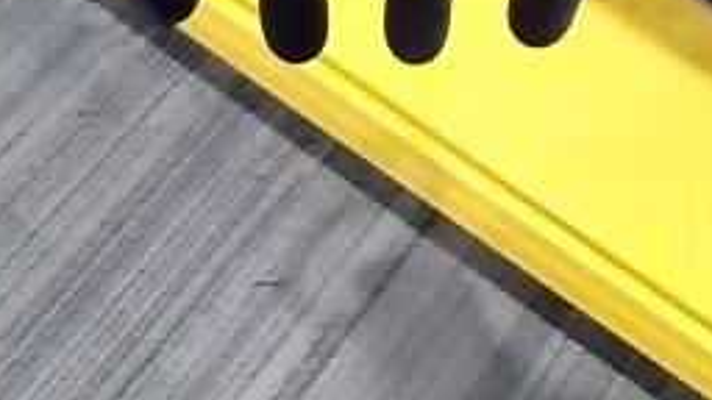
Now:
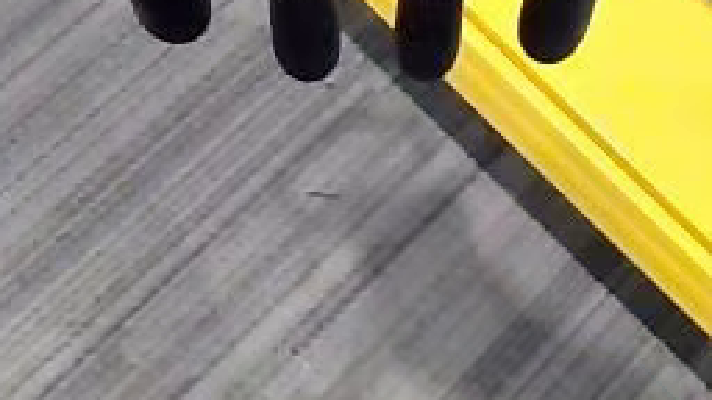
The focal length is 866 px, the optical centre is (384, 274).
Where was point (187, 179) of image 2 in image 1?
[130, 287]
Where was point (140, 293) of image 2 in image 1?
out of view
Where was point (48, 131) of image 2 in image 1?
out of view
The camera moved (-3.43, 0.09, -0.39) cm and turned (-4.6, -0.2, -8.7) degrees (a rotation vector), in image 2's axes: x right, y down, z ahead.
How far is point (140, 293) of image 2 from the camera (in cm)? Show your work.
Same point in image 1: out of view, so can't triangulate
Depth by eye ≈ 61.0 cm
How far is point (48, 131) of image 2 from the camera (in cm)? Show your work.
Same point in image 1: out of view, so can't triangulate
Depth by eye ≈ 62.5 cm
